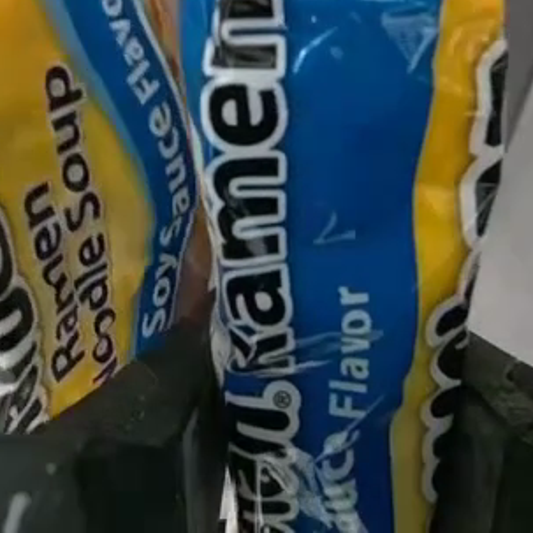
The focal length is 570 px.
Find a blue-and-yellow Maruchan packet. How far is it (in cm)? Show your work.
Position in the image: (310, 164)
Edges: (208, 216), (488, 216)
Size in the image = 488 − 208 = 280 px
Real size ≈ 3.1 cm
Depth = focal length × real size / size in the image = 570 × 3.1 / 280 = 6.3 cm
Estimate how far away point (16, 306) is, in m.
0.082
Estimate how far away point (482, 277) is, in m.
0.211
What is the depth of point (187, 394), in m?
0.065
